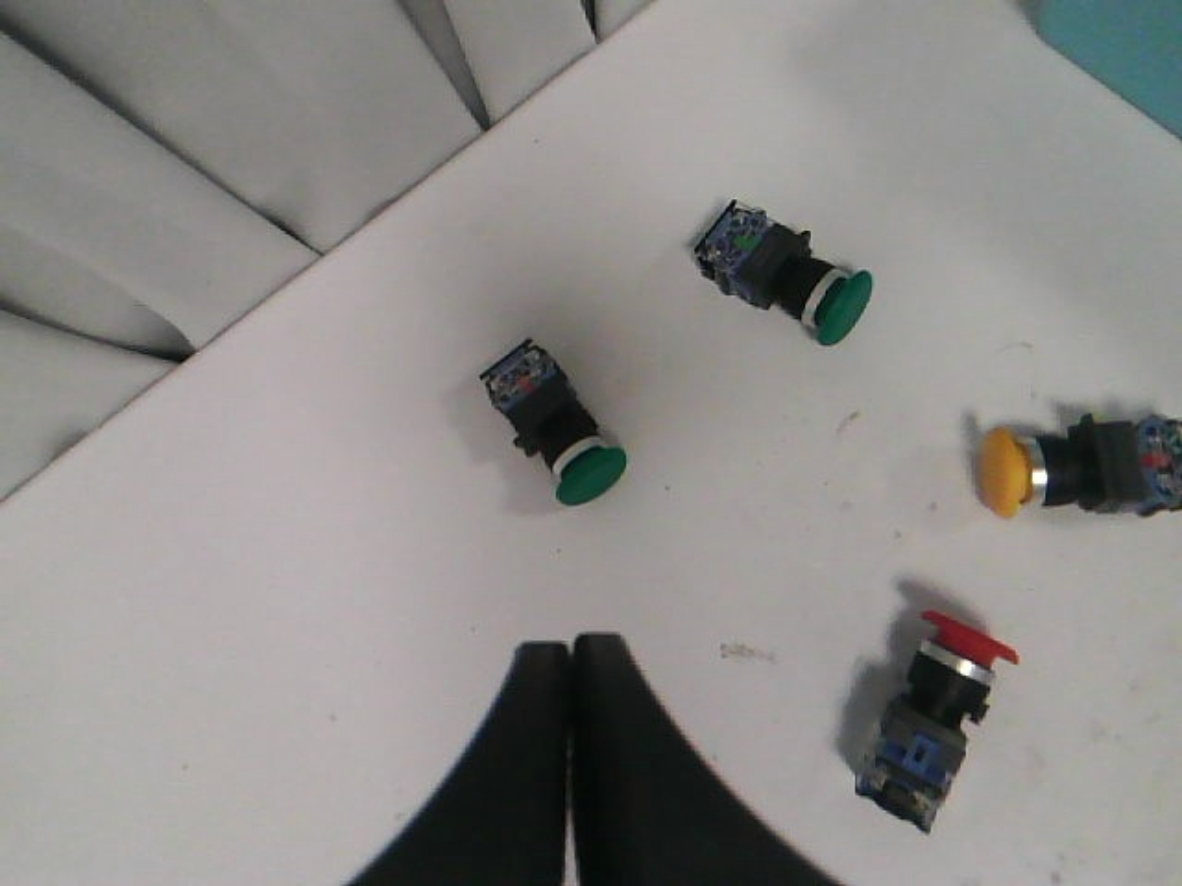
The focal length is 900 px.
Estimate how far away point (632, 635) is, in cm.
40.7
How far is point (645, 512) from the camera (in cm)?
41.5
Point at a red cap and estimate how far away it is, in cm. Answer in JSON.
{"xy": [957, 637], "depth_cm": 35.5}
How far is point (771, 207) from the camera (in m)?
0.453
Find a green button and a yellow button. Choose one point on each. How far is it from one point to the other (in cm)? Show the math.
Green button: at (597, 469), depth ~ 40.5 cm
Yellow button: at (1003, 462), depth ~ 37.8 cm
Gap across the image ~ 16.8 cm
Depth gap = 40.5 - 37.8 = 2.7 cm
Straight-line distance = sqrt(gap across the image**2 + depth gap**2) = sqrt(16.8**2 + 2.7**2) = 17.0 cm
